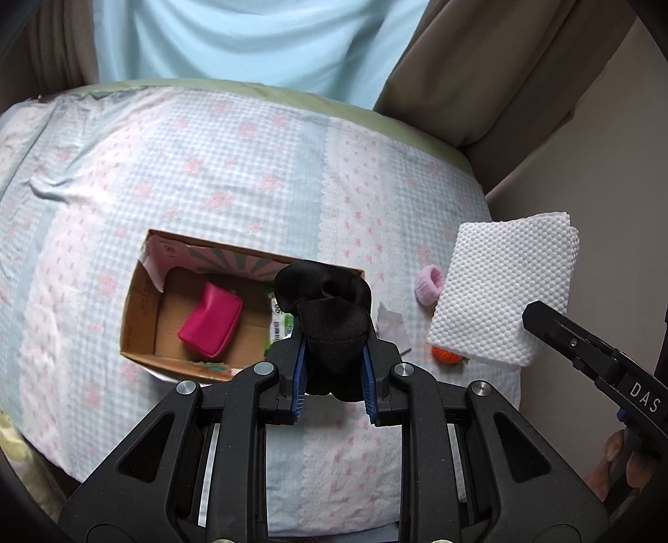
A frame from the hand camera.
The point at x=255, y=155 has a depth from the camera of 0.506 m.
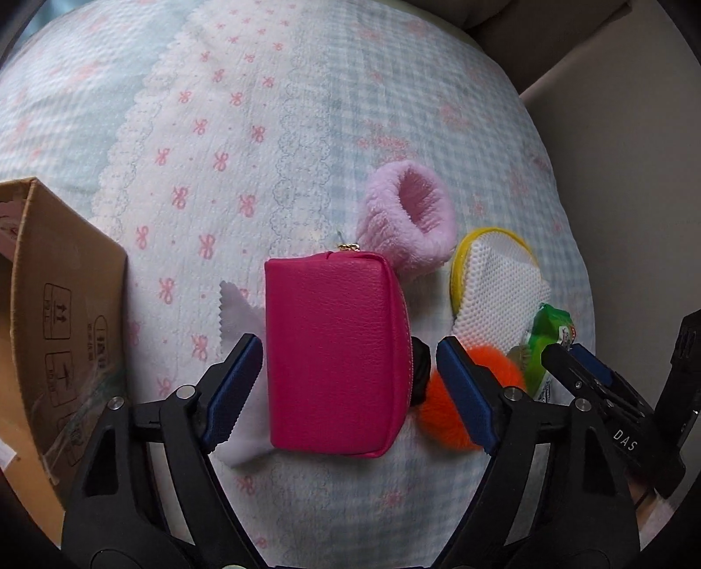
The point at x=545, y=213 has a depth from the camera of 0.273 m.
